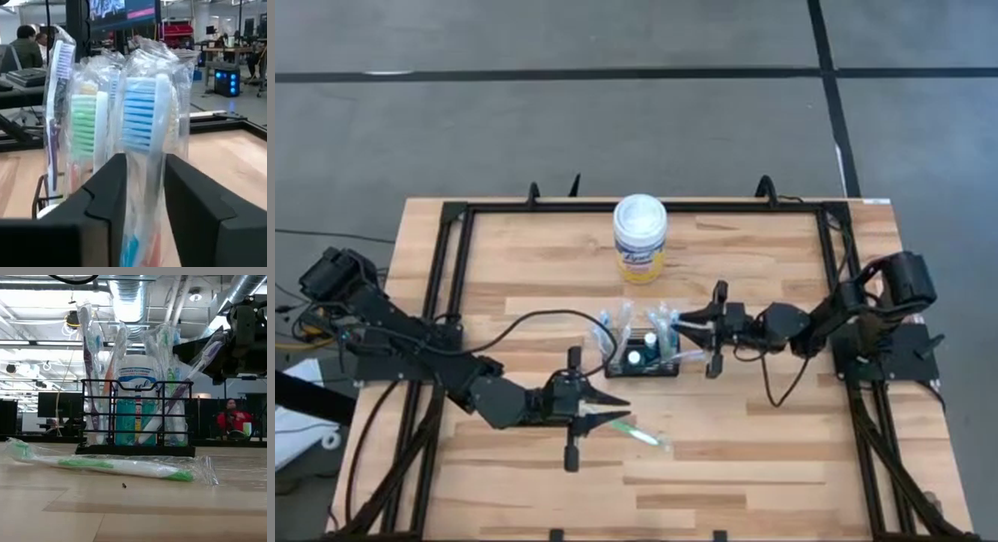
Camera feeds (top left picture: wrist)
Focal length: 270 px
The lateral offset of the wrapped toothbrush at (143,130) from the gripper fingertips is 0.1 cm to the left.
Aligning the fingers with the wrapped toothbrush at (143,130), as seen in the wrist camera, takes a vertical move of 1.5 cm up.
